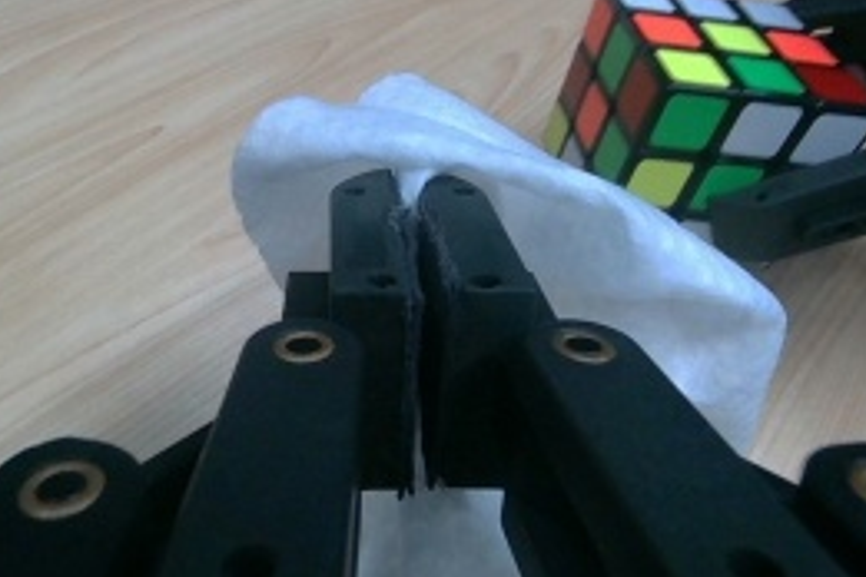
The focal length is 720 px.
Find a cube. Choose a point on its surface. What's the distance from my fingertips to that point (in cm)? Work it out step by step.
Where the fingertips would meet: pixel (396, 257), depth ≈ 11.4 cm
Cube: pixel (715, 101), depth ≈ 17.0 cm
Ahead = object depth − fingertip depth = 17.0 − 11.4 = 5.6 cm
Right of the fingertips ≈ 8.1 cm
Down from the fingertips ≈ -3.3 cm
Straight-line distance = √(ahead² + right² + down²) = √(5.6² + 8.1² + (-3.3)²) = 10.4 cm
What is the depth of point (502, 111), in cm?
32.1
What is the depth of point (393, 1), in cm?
37.0
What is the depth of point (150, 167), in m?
0.269
